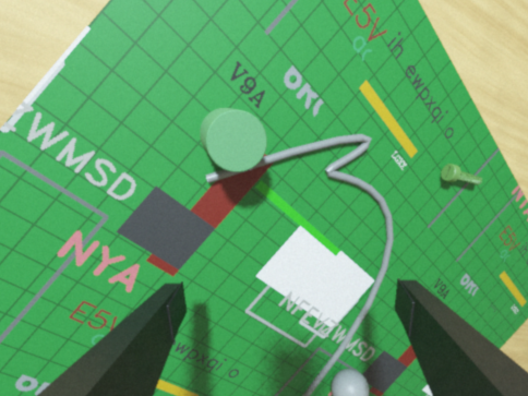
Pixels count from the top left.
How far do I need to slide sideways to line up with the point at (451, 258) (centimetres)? 12.3 centimetres to the right to line up with the point at (451, 258).
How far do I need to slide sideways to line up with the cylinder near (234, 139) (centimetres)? 2.3 centimetres to the left to line up with the cylinder near (234, 139).
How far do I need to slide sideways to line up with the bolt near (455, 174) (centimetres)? 10.5 centimetres to the right to line up with the bolt near (455, 174).
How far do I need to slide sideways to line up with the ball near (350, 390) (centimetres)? 4.2 centimetres to the right to line up with the ball near (350, 390).
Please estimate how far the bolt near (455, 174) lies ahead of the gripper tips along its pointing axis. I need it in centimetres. 7.9 centimetres from the fingertips.
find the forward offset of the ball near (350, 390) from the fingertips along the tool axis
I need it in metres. 0.049 metres in the pointing direction.
